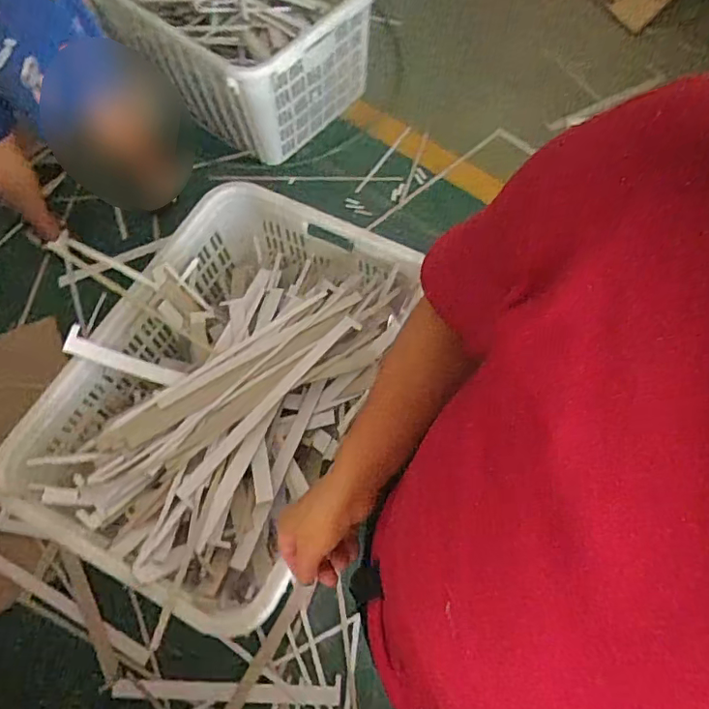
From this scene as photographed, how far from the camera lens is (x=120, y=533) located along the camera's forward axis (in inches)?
40.46

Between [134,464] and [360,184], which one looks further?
[360,184]

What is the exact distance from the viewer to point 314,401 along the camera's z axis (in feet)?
3.75

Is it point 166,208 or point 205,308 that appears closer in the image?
point 205,308

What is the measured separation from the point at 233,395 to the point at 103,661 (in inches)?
27.84

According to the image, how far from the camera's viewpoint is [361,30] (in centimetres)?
160.5

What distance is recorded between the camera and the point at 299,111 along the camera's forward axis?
1713 millimetres

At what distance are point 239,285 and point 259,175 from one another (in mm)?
594

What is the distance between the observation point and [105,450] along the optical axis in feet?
3.65

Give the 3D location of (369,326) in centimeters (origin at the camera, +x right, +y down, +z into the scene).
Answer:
(3.4, -6.1, 119.6)

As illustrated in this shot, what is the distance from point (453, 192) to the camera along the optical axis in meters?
1.72

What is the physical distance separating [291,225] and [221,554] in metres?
0.73

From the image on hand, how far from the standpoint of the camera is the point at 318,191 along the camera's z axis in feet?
5.91

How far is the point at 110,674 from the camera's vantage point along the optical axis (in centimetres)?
124.4

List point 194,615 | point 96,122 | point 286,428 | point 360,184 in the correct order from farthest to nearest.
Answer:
point 360,184 > point 96,122 > point 286,428 > point 194,615

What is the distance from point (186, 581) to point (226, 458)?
9.10 inches

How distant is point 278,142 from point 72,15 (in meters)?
0.72

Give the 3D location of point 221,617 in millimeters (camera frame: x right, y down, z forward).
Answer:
(-214, 425, 878)

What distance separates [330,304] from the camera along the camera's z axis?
4.119 feet

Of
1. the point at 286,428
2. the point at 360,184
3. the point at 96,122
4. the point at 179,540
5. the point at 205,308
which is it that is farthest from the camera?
the point at 360,184

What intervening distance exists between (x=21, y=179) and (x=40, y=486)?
3.098ft

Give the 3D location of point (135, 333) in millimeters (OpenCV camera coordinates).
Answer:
(-496, -48, 1248)

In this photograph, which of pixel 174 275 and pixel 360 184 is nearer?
pixel 174 275
